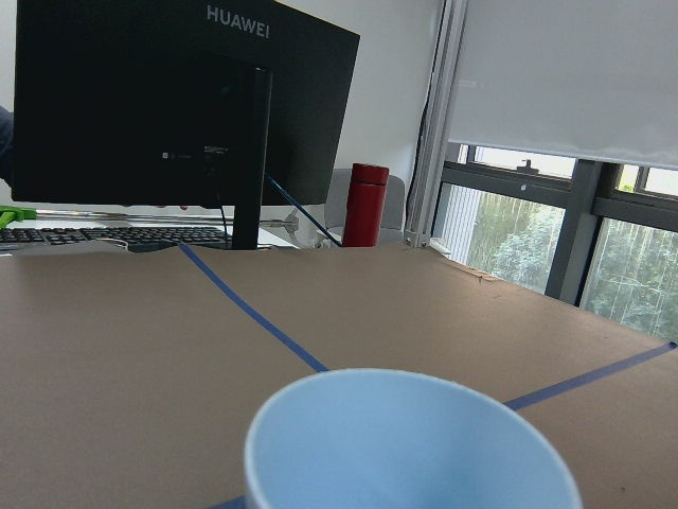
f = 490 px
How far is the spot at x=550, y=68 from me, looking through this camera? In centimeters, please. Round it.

194 cm from the camera.

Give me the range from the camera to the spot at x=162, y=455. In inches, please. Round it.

That's 10 in.

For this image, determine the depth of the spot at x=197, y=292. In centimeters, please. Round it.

Around 47 cm.

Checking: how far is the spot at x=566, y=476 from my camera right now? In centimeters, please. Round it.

Its depth is about 16 cm.

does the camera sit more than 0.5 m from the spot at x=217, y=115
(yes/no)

yes

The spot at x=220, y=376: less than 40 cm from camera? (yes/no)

yes

